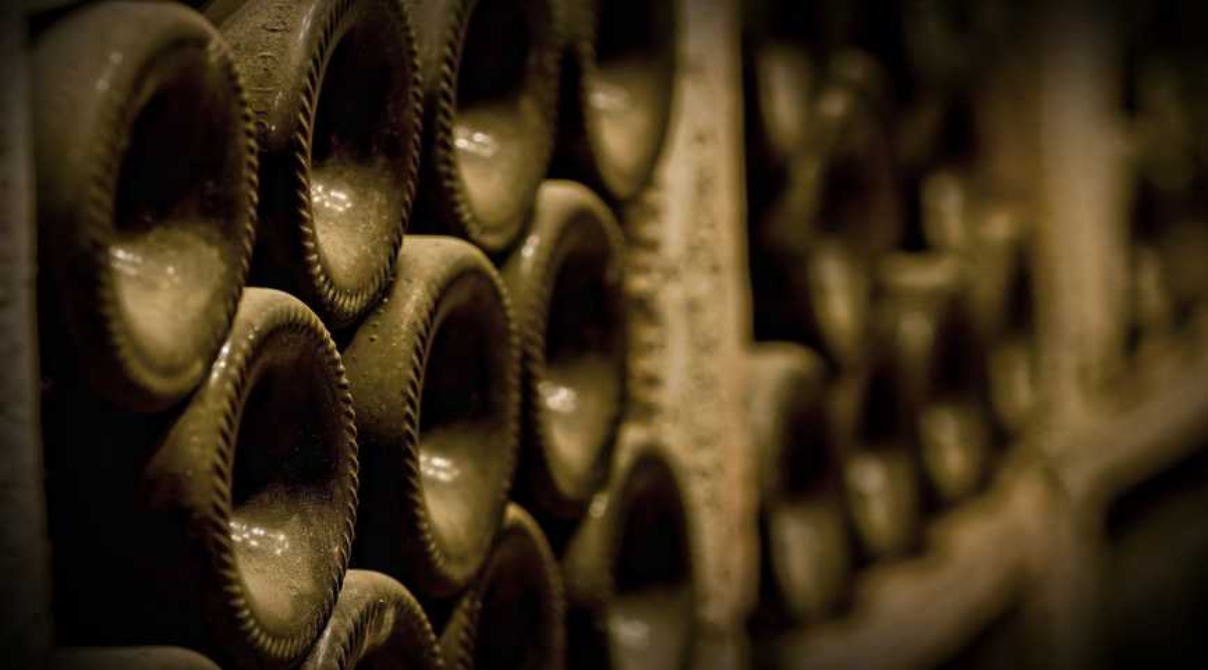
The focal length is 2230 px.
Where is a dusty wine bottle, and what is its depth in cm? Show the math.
Position in the image: (436, 417)
Edges: (425, 595), (445, 238)
Apparent span = sqrt((445 - 425)^2 + (595 - 238)^2) = 358 px
Actual span ≈ 7.8 cm
Depth = focal length * actual span / apparent span = 2230 * 7.8 / 358 = 48.6 cm
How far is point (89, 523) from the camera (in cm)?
39.9
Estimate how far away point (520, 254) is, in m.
0.53
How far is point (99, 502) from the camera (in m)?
0.40
